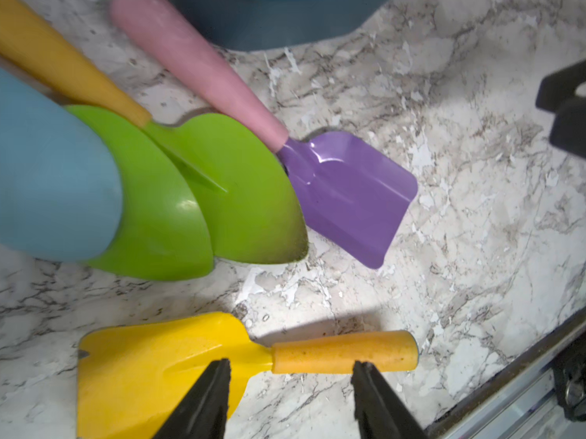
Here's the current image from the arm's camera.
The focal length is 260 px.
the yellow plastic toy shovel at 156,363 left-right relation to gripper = left
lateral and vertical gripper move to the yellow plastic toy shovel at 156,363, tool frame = 2.9 inches left, 1.5 inches down
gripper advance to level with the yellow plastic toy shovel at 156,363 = 1.3 inches
